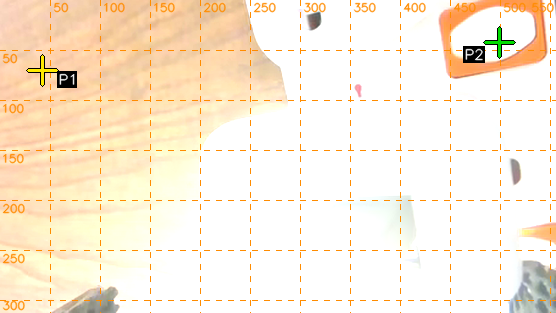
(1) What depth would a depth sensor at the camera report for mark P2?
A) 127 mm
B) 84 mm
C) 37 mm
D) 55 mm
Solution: B)
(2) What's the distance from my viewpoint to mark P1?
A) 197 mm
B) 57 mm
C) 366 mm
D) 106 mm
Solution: A)
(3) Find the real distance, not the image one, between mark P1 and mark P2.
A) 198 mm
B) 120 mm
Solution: A)
